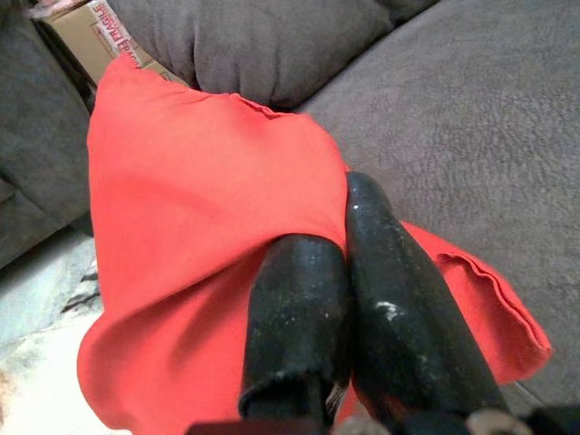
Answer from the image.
41 cm — is the spot at <401, 24> closer than that to the camera?
[A] No
[B] Yes

[B]

Judging from the image, how far is the spot at <425, 222> from the spot at <249, 81>?
[A] 131 cm
[B] 16 cm
[C] 32 cm
[D] 65 cm

[B]

Distance of the spot at <363, 120> from the lens?
[A] 23 cm
[B] 14 cm

[A]

Ranking the spot at <249, 81> and the spot at <425, 222> by distance from the camera, which comes out farther?
[A] the spot at <249, 81>
[B] the spot at <425, 222>

[A]

Please report the distance between the lens and the spot at <405, 207>.
[A] 47 cm
[B] 19 cm
[C] 30 cm
[D] 12 cm

[B]

Find the depth of the spot at <443, 95>.
[A] 21 cm
[B] 35 cm

[A]

Check: the spot at <552, 34> nearer than 30 cm to camera?
[A] No
[B] Yes

[B]

Please determine how far apart the spot at <363, 120> and the spot at <401, 24> are.
[A] 6 cm
[B] 21 cm
[C] 11 cm
[D] 3 cm

[C]

